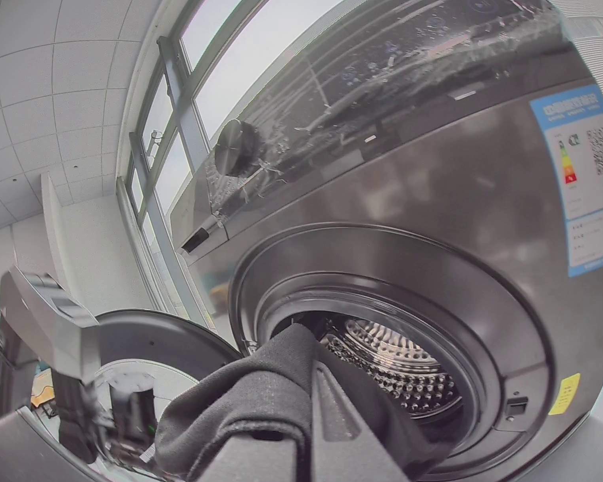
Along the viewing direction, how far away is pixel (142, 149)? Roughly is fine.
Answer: 2.2 meters
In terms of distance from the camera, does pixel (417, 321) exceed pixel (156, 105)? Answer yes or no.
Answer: No
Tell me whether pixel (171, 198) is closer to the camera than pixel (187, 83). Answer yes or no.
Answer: No
